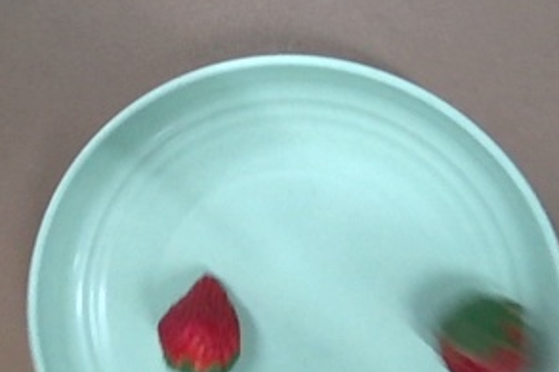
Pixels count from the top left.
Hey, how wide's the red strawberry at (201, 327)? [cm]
Around 3.2 cm

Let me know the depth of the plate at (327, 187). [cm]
Around 27.1 cm

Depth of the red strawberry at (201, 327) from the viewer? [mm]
Around 272 mm

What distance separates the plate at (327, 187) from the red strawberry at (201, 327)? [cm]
Around 6.9 cm

